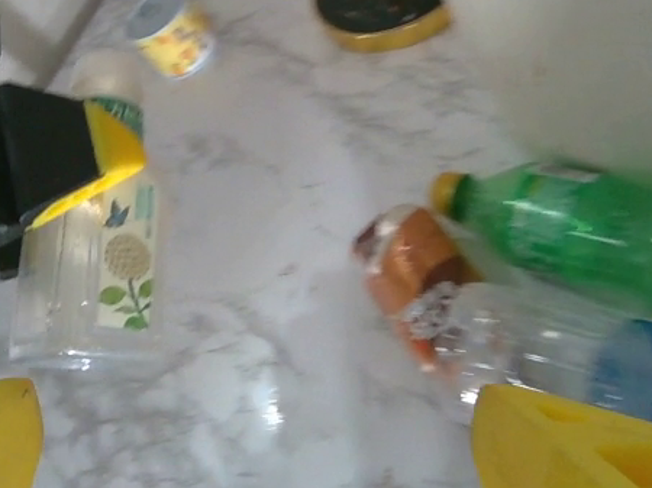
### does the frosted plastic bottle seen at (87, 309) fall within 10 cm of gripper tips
no

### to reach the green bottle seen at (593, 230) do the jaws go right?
yes

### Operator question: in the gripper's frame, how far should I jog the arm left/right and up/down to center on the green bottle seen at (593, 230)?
Go 6.5 in right and 2.4 in down.

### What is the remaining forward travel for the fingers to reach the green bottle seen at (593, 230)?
7.0 in in the pointing direction.

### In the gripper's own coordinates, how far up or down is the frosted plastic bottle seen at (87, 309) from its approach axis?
You'd move 3.0 in down.

